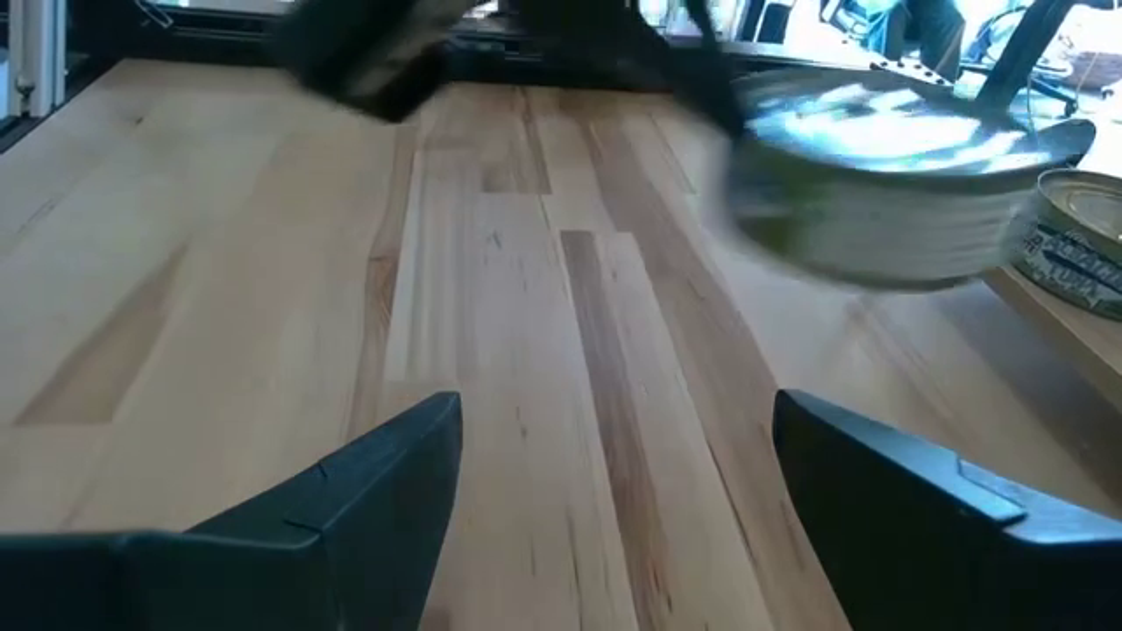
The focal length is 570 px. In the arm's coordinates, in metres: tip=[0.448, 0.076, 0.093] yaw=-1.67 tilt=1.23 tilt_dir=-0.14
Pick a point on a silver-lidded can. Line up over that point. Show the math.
Silver-lidded can: at (882, 181)
Spot straight below the gripper: (572, 625)
Error right in the image ≈ 0.059 m
Error up in the image ≈ 0.051 m
Image right, in the arm's axes = (cos(yaw), sin(yaw)) = (cos(-1.67), sin(-1.67)) = (-0.099, -0.995)
Image up, in the arm's axes = (-sin(yaw), cos(yaw)) = (0.995, -0.099)
Move = error right * image right + error up * image up = 0.059 * (-0.099, -0.995) + 0.051 * (0.995, -0.099) = (0.045, -0.064) m
Goal = tip + move = (0.448, 0.076) + (0.045, -0.064) = (0.493, 0.012) m
Distance to move = sqrt(0.045^2 + (-0.064)^2) = 0.078 m
Lined up before moving (within 0.02 m)? 0.078 >= 0.02, so no
